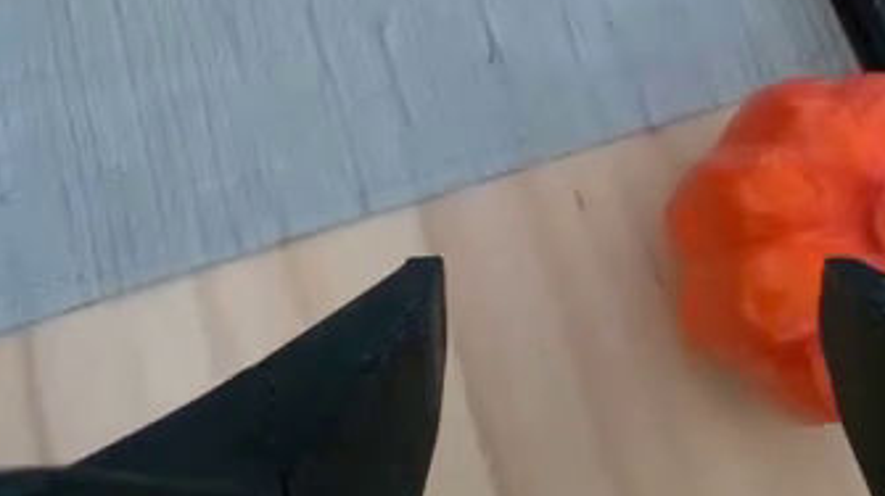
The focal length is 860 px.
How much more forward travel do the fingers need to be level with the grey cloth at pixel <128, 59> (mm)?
roughly 117 mm
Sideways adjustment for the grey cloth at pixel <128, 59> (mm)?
left: 123 mm
